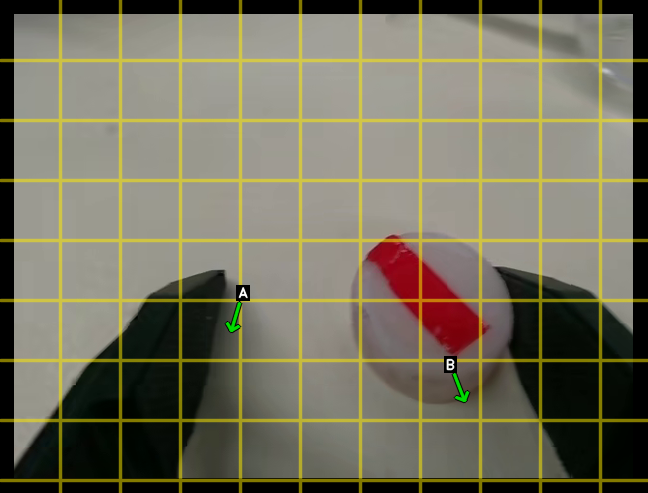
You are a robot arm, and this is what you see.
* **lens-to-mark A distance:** 0.097 m
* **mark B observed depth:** 0.088 m
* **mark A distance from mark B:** 0.059 m
